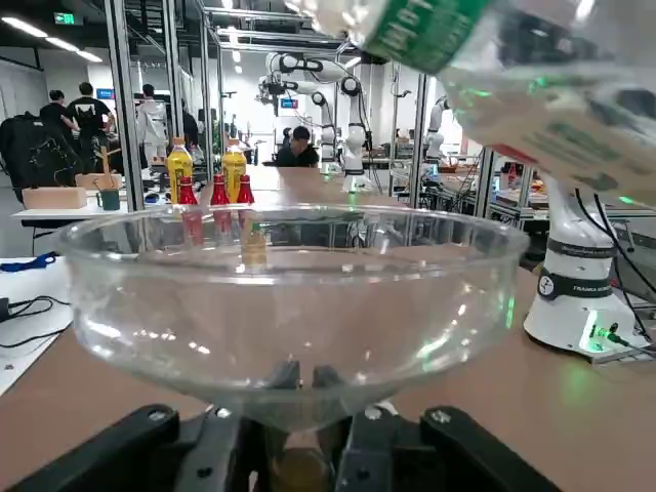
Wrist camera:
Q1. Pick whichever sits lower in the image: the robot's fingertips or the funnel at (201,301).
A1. In the image, the robot's fingertips appear lower than the funnel at (201,301).

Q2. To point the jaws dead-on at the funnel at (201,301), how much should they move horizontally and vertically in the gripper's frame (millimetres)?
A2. Depth aside, aligning with the funnel needs a move of 17 millimeters to the left and 50 millimeters up.

